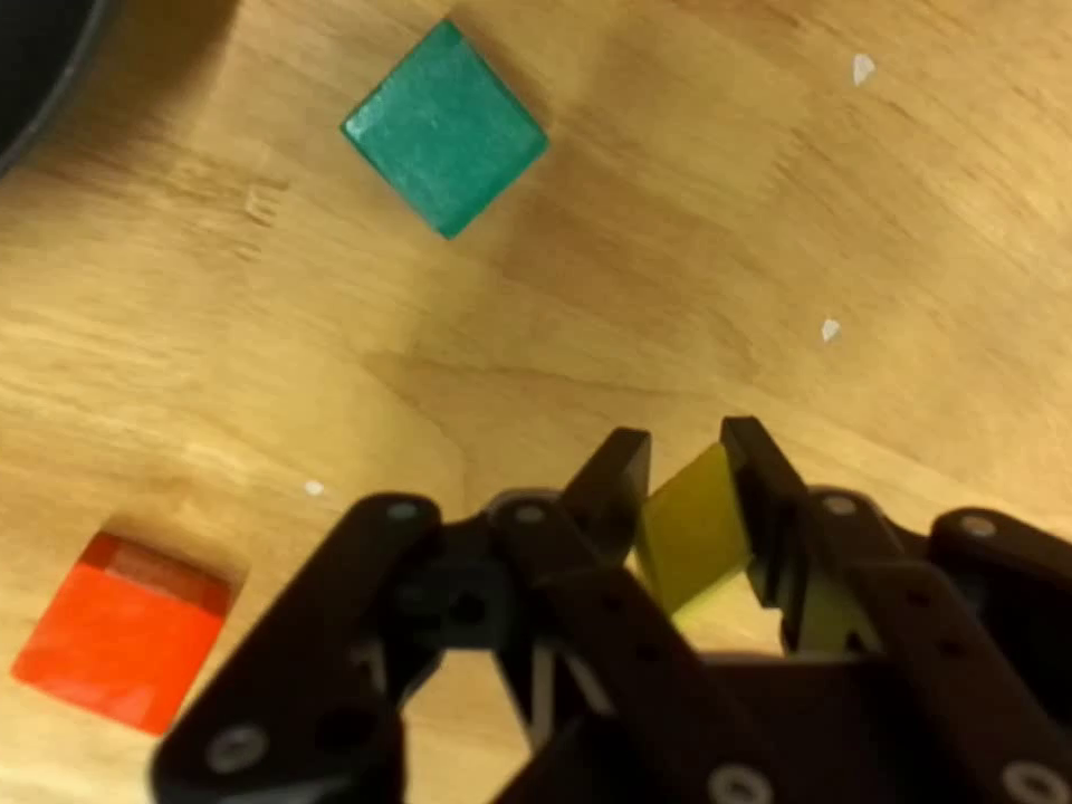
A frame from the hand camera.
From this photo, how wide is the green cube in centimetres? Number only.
3.4
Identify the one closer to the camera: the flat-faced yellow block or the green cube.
flat-faced yellow block
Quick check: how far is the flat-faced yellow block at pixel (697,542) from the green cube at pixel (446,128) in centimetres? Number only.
10.2
